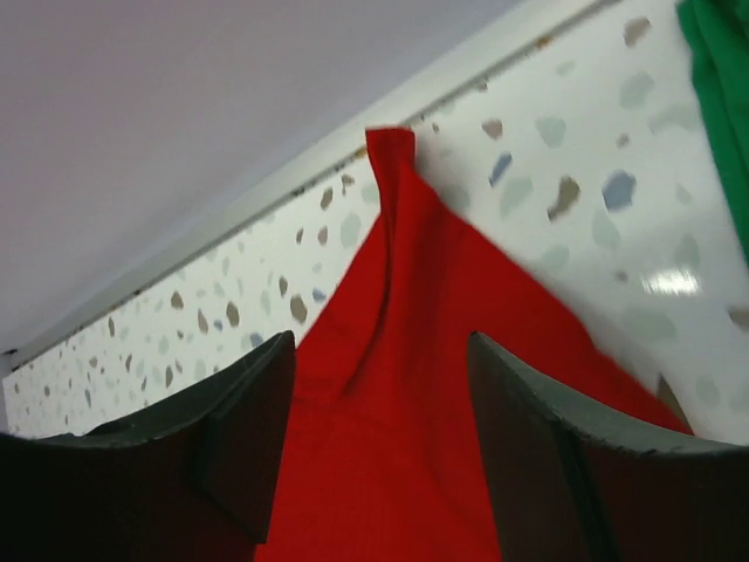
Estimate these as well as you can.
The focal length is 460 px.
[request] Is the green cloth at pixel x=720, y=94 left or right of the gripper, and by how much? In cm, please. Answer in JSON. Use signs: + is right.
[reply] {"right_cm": 11.9}
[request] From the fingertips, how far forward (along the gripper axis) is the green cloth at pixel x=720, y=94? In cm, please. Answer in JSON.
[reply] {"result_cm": 7.3}
